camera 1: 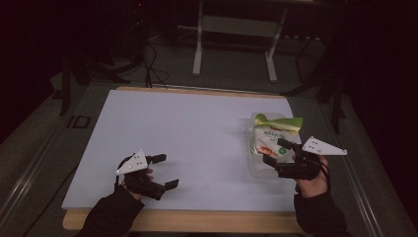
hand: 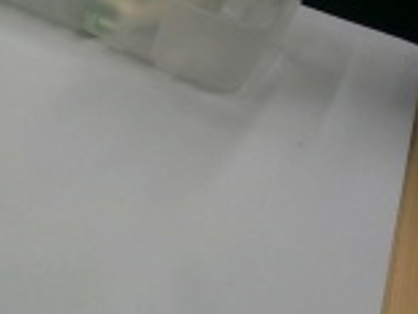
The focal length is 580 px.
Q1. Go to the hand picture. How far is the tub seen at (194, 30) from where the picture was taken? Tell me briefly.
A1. The tub seen at (194, 30) sits about 35.4 centimetres away.

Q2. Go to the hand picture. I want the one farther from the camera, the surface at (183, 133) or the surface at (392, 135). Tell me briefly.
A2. Looks like the surface at (392, 135).

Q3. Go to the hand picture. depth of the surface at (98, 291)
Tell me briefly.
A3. Estimated at 22.4 centimetres.

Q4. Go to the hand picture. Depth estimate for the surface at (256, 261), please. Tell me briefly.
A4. About 26.7 centimetres from the camera.

